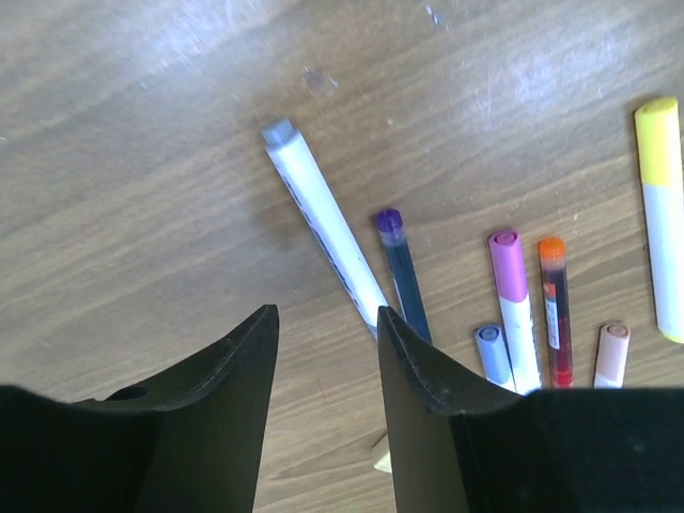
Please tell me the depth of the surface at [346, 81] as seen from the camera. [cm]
13.9

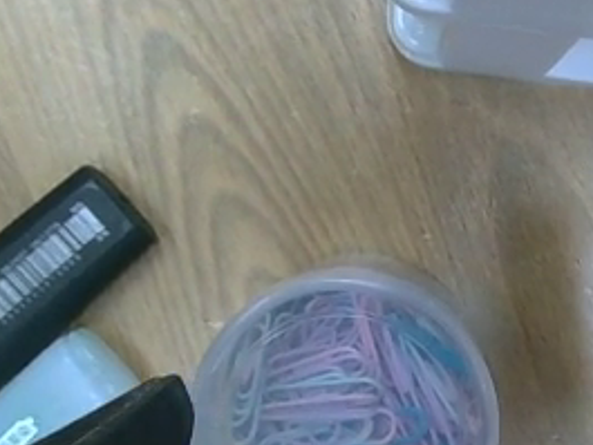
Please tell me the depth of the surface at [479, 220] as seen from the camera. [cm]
21.3

